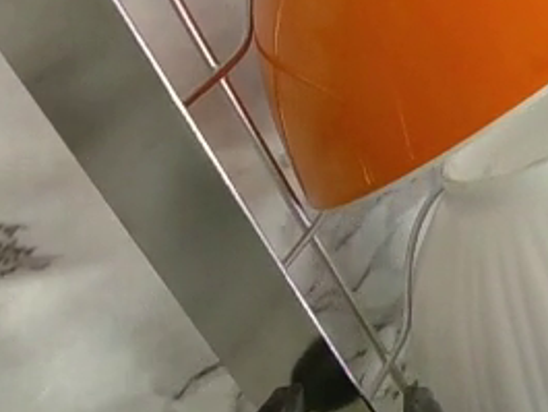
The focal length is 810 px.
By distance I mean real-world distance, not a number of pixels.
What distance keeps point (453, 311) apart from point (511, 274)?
17 mm

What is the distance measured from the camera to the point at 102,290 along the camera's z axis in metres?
0.198

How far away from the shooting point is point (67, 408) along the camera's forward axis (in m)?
0.186

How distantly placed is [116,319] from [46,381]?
23mm

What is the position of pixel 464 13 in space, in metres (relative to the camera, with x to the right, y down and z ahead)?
(0.030, -0.030, 0.127)

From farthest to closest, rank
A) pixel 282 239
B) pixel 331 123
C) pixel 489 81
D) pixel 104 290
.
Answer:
pixel 282 239 → pixel 104 290 → pixel 331 123 → pixel 489 81

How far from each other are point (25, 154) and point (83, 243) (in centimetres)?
2.3

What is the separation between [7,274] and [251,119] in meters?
0.084

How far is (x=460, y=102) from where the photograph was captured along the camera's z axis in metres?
0.128

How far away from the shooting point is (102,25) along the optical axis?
13.3 centimetres

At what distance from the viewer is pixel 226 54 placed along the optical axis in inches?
9.32

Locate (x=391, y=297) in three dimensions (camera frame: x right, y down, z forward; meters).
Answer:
(0.040, 0.031, 0.270)

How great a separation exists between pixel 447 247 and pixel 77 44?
84 millimetres

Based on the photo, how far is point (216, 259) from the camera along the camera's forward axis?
0.493 feet

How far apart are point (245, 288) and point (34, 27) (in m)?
0.055

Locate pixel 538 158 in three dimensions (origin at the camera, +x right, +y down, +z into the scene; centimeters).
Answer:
(5.4, -1.0, 16.3)

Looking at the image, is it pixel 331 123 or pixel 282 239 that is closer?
pixel 331 123

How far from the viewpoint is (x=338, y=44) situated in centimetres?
14.3

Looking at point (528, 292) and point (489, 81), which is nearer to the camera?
point (489, 81)

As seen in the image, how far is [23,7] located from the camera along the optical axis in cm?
13.6

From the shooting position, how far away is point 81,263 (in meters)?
0.195

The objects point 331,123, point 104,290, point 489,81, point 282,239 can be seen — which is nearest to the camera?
point 489,81

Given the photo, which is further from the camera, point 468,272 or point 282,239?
point 282,239
